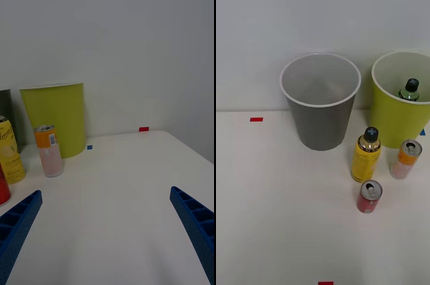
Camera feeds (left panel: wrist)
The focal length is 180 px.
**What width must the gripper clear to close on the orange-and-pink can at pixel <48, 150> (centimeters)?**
5.0 centimeters

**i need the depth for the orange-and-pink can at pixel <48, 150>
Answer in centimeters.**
44.0 centimeters

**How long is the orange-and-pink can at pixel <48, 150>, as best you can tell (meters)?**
0.141 meters

